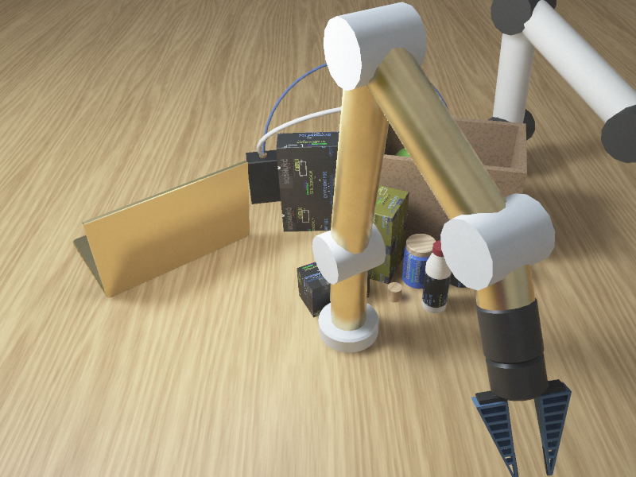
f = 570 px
1. Quick one: depth of the jar at (416, 259)? Use a full sentence.
The distance between the lens and the jar at (416, 259) is 1.073 m.
2. Of the box at (307, 179) and the bottle at (436, 281), is the latter farther from the camera?
nope
3. The point at (127, 164) vs the point at (258, 456), which is nearer the lens? Use a full sentence.
For the point at (127, 164) versus the point at (258, 456), closer to the camera is the point at (258, 456).
4. distance camera the point at (333, 187)
Use a full sentence.
Seen from the camera, the point at (333, 187) lies at a depth of 1.208 m.
5. Give me the range from the camera to the cylinder at (394, 292). Use a full sentence.
Seen from the camera, the cylinder at (394, 292) lies at a depth of 1.079 m.
6. What's the spatial distance between the jar at (416, 259) and the box at (307, 179)? Use a full sentence.
From the jar at (416, 259) to the box at (307, 179) it is 0.293 m.
